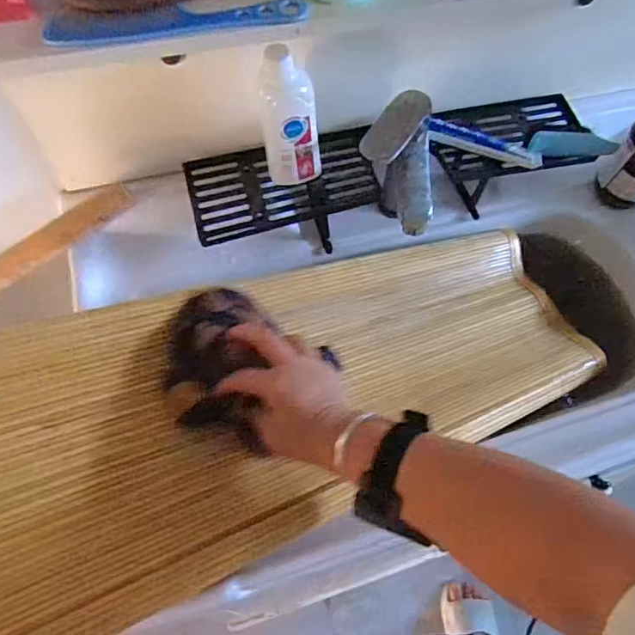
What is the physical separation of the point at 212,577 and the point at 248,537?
0.040 meters

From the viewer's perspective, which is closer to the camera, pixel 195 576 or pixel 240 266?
pixel 195 576

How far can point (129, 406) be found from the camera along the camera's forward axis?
0.480m

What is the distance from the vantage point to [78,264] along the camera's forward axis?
0.614m

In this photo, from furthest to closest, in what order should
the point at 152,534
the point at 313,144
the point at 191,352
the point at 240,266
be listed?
the point at 240,266, the point at 313,144, the point at 191,352, the point at 152,534

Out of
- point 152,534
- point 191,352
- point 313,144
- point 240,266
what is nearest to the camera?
point 152,534

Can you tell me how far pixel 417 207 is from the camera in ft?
1.842

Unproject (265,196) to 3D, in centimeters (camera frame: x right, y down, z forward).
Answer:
(-5.7, -13.8, 60.8)

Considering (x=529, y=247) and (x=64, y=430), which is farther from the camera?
(x=529, y=247)

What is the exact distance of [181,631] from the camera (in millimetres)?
1096

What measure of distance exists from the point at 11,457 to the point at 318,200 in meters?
0.384

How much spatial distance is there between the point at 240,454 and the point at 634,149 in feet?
1.963

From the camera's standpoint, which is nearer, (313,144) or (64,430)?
(64,430)

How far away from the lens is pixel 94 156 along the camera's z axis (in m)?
0.612

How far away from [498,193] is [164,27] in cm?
47.6

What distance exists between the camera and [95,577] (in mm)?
417

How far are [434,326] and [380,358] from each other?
0.087m

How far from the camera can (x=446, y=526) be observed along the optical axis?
0.352 meters

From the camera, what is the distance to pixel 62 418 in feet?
1.536

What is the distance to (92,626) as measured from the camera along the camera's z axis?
39.8 cm

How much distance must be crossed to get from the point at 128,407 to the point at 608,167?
0.648m

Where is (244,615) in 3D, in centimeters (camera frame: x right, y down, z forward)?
(-12.0, 49.9, 91.4)

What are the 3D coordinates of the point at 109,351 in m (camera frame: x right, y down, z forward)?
(-0.184, 0.030, 0.490)
